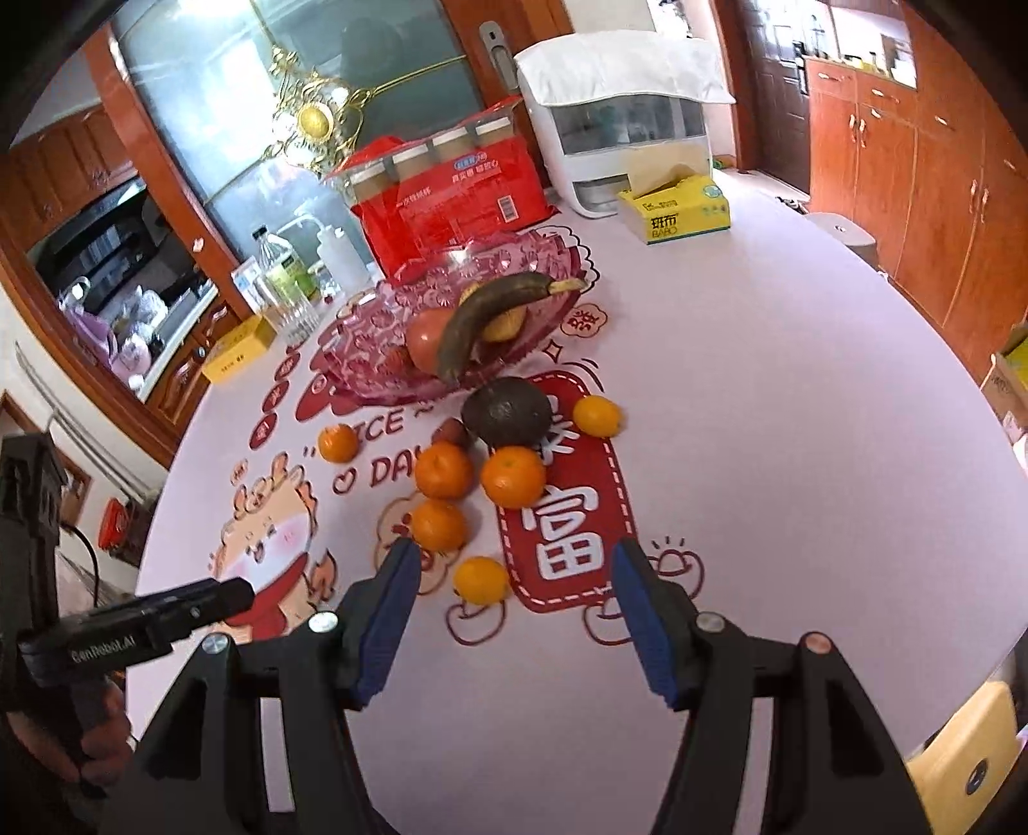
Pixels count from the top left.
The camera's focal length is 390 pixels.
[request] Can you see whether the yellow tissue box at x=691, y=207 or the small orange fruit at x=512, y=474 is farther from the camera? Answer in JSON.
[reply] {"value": "yellow tissue box"}
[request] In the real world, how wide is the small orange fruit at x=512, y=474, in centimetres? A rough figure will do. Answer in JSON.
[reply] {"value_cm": 4}
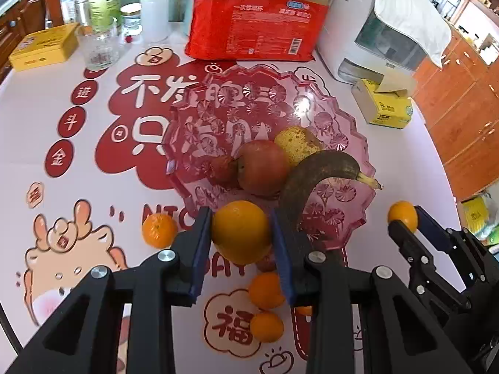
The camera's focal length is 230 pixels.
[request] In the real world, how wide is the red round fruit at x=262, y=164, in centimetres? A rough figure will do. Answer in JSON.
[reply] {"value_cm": 6}
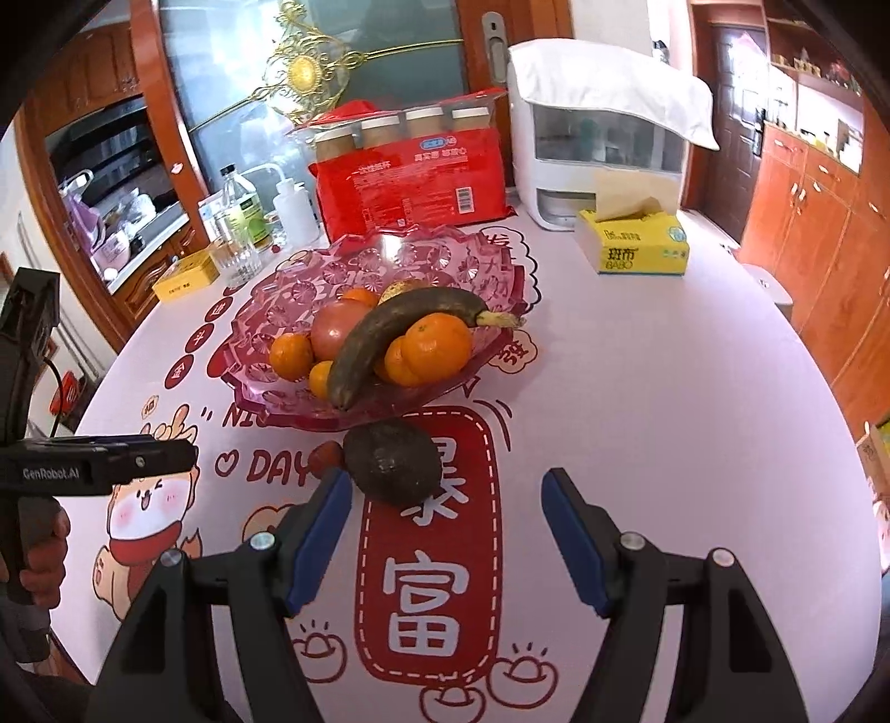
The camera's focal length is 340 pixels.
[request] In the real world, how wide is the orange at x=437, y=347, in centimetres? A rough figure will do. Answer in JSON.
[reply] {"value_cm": 4}
